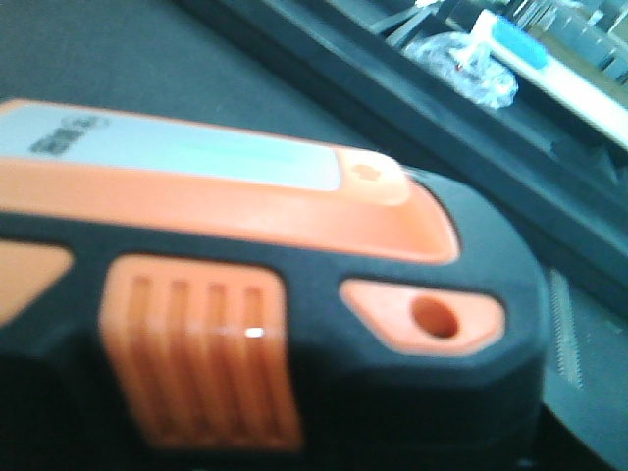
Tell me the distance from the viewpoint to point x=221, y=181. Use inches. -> I'd say 3.0 in.
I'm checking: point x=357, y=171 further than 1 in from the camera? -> yep
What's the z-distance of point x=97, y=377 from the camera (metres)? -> It's about 0.055 m away.
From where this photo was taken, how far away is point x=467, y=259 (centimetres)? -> The camera is 7.1 cm from point x=467, y=259.
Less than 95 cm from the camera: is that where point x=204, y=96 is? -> yep
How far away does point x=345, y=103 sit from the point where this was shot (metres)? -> 0.667 m, roughly.
